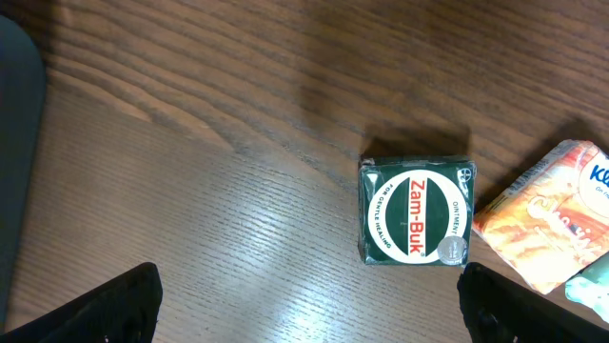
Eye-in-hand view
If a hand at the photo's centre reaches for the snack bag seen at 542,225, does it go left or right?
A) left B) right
B
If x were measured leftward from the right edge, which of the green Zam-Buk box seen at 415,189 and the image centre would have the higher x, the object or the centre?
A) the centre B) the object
A
